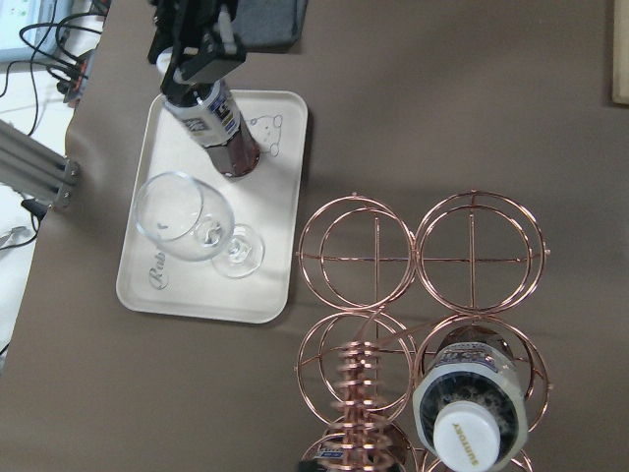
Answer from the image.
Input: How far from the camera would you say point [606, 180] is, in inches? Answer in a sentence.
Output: The estimated depth of point [606, 180] from the camera is 20.5 in.
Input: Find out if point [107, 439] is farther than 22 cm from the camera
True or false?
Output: true
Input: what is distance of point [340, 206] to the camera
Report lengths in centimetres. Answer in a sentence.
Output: From the lens, point [340, 206] is about 55.8 cm away.
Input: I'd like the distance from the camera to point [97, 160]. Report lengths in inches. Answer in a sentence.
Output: Along the camera's viewing axis, point [97, 160] is 24.3 in out.
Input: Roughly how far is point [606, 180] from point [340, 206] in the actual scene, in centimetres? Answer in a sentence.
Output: From point [606, 180] to point [340, 206] it is 30.5 cm.
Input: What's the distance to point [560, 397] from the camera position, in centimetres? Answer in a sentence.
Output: The depth of point [560, 397] is 47.3 cm.
